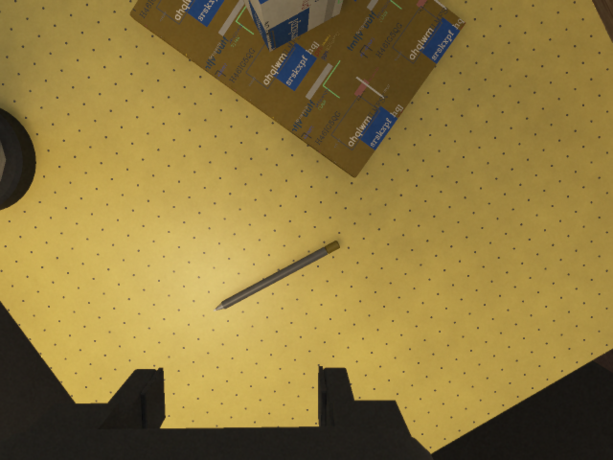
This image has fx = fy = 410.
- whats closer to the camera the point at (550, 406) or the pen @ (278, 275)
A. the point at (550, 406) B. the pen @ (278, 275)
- B
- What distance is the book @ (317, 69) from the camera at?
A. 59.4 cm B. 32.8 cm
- B
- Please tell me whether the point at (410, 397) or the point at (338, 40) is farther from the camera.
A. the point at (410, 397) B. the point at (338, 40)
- A
